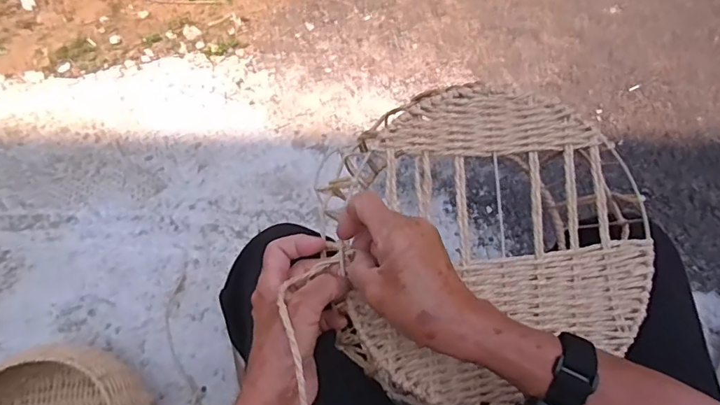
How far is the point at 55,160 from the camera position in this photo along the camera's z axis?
1175 millimetres

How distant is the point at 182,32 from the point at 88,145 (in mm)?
484

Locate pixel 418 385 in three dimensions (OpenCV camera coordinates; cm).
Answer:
(4.8, 15.0, 40.7)

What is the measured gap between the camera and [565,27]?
5.588 ft

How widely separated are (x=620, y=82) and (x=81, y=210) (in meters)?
1.539

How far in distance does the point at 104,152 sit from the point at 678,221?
1399 mm

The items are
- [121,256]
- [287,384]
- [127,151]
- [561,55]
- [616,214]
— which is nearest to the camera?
[287,384]

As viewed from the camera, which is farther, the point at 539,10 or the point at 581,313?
the point at 539,10

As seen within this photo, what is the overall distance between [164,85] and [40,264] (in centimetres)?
56.8

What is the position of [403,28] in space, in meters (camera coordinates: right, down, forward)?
(0.144, -0.575, 1.622)

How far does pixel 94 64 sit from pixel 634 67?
165.3 cm

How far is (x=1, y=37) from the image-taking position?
147.5cm

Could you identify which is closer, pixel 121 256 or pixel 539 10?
pixel 121 256

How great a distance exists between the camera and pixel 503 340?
1.081 ft

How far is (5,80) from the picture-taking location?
1.343 meters

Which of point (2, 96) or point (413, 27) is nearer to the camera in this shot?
point (2, 96)

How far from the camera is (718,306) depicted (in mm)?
1050

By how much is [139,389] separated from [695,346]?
0.748 meters

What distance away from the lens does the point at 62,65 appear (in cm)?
140.2

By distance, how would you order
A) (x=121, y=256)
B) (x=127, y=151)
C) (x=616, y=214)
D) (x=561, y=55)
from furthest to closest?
1. (x=561, y=55)
2. (x=127, y=151)
3. (x=121, y=256)
4. (x=616, y=214)

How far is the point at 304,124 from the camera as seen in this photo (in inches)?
50.81

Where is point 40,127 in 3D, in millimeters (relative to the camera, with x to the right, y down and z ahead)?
(-783, -185, 1236)

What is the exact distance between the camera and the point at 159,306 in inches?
37.43
